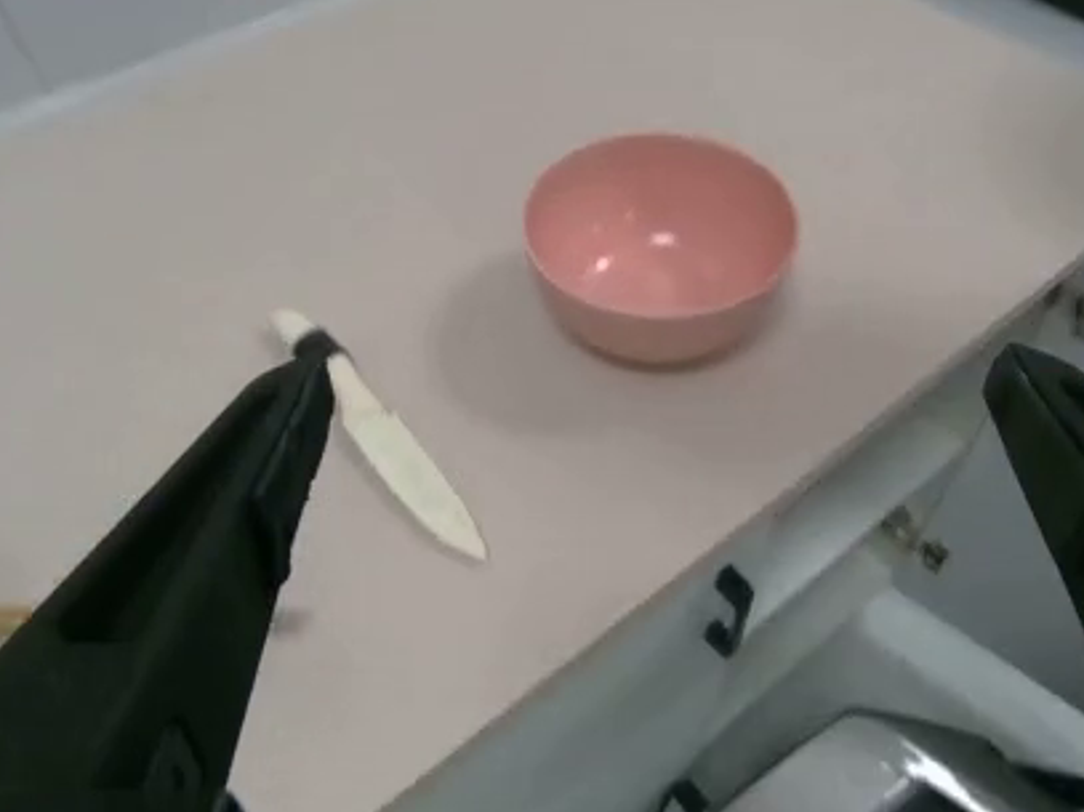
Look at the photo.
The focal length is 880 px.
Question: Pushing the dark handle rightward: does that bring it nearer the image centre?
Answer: No

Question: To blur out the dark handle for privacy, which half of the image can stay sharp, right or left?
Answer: Left

